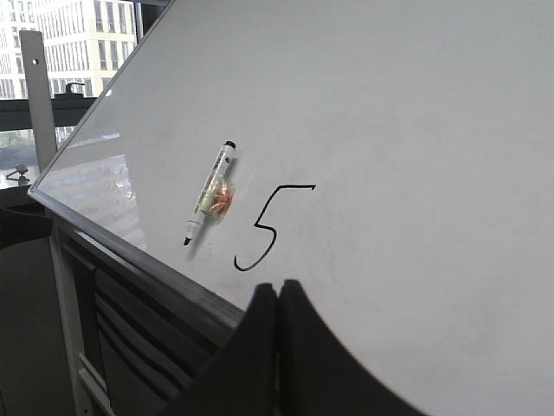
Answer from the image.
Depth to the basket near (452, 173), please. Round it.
Basket not found
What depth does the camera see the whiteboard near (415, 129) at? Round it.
38 cm
